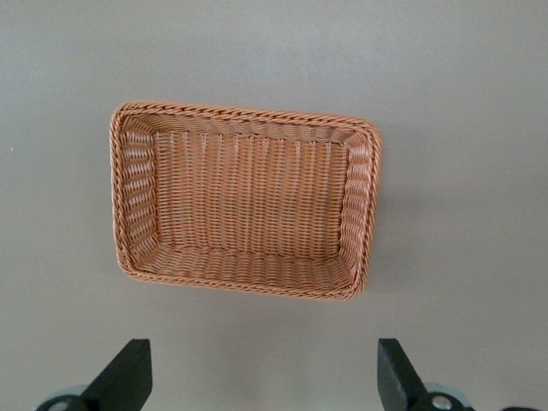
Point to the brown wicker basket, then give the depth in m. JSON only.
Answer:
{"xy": [247, 111], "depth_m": 0.445}

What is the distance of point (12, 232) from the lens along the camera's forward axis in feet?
2.00

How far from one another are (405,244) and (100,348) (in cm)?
52.1

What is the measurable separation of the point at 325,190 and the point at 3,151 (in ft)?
1.56

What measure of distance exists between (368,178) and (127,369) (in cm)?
38.8

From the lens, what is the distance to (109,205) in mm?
580

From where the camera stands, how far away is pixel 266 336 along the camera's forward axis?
60.8cm

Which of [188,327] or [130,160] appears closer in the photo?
[130,160]

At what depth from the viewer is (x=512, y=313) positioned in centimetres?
56.4

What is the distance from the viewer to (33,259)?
618 millimetres

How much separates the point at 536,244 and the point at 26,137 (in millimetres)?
755

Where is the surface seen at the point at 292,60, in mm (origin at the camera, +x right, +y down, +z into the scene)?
(25, -191, 503)

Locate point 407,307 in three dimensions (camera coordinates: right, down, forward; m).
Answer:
(0.204, 0.155, 0.577)

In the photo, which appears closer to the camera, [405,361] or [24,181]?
[405,361]

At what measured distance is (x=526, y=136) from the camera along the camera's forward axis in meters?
0.50

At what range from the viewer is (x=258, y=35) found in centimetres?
49.9

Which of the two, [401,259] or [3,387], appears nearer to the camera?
[401,259]

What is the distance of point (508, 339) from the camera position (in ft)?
1.89
